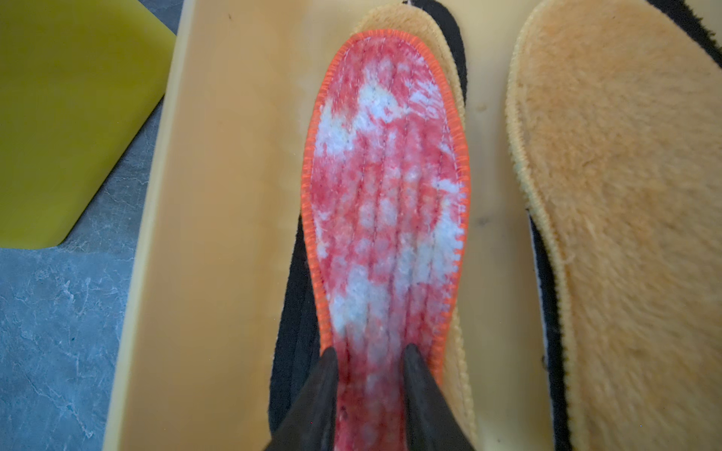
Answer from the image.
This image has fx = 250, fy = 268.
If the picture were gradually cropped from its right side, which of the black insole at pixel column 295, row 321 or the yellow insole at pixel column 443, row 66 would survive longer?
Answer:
The black insole
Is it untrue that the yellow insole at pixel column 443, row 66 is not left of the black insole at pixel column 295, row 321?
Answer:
No
